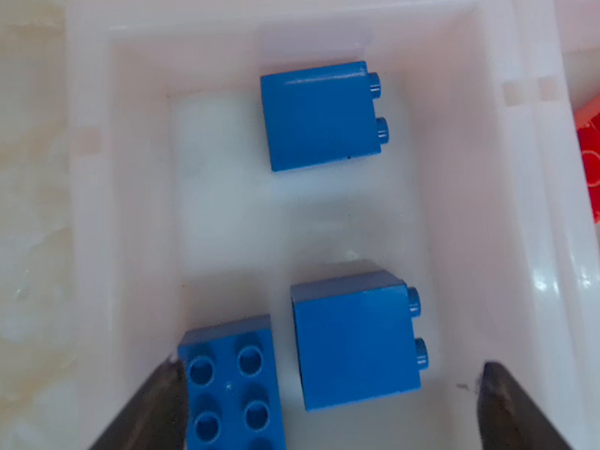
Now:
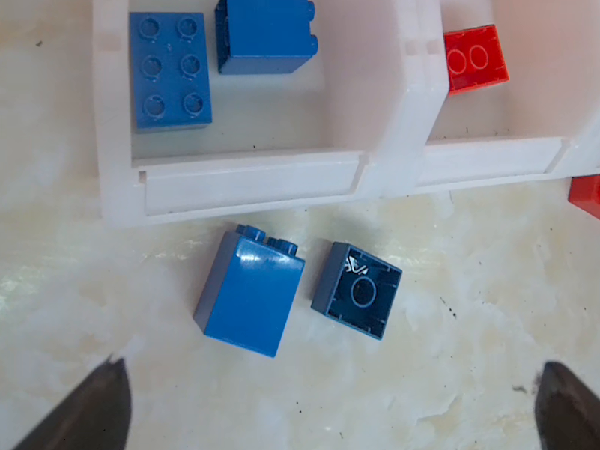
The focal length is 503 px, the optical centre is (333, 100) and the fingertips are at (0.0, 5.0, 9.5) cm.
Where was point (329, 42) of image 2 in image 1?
[444, 320]
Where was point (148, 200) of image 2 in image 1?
out of view
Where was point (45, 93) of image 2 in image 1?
[92, 440]
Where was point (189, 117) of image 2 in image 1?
out of view
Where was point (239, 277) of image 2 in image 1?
out of view
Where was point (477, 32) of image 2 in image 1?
out of view
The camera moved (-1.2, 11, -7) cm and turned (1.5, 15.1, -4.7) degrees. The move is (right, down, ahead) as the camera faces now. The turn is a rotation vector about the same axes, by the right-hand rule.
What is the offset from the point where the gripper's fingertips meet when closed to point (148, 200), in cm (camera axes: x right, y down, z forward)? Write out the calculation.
Match in image 1: out of view, so can't triangulate
Depth by eye ≈ 19.1 cm
Right of the camera ≈ -7.0 cm
Down from the camera ≈ 3.5 cm
Offset = (right, down, depth) − fingertips = (-7.0, 3.5, 19.1) − (0.0, 5.0, 9.5) = (-7.0, -1.5, 9.6) cm
Between the fingers? no
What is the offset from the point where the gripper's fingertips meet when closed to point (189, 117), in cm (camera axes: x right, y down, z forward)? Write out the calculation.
Match in image 1: out of view, so can't triangulate
Depth by eye ≈ 21.7 cm
Right of the camera = (x − centre x) × depth ÷ focal length = (189 − 333) × 21.7 ÷ 503 = -6.2 cm
Down from the camera = (y − centre y) × depth ÷ focal length = (117 − 100) × 21.7 ÷ 503 = 0.7 cm
Offset = (right, down, depth) − fingertips = (-6.2, 0.7, 21.7) − (0.0, 5.0, 9.5) = (-6.2, -4.3, 12.2) cm
Between the fingers? no
